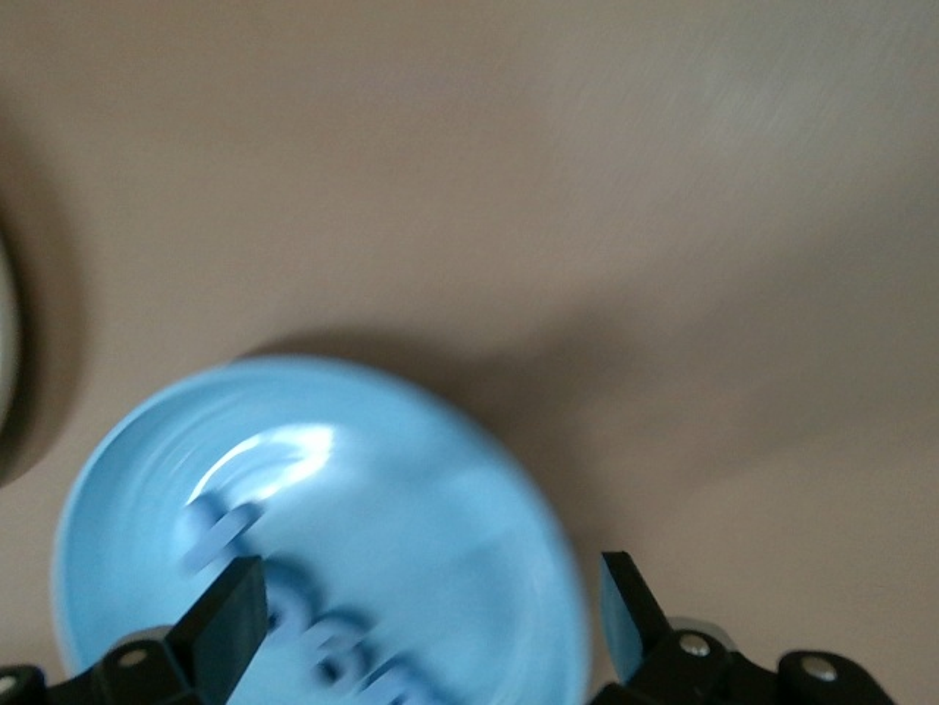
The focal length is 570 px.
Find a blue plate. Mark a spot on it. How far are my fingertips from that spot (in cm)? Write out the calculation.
Where the fingertips would meet: at (435, 561), depth ≈ 16.4 cm
Blue plate: at (405, 539), depth ≈ 21.6 cm
Ahead = object depth - fingertip depth = 21.6 - 16.4 = 5.2 cm
Right of the fingertips ≈ -1.5 cm
Down from the fingertips ≈ 1.1 cm
Straight-line distance = √(ahead² + right² + down²) = √(5.2² + (-1.5)² + 1.1²) = 5.5 cm
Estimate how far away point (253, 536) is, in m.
0.225
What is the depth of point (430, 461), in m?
0.207
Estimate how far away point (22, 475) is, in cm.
24.7
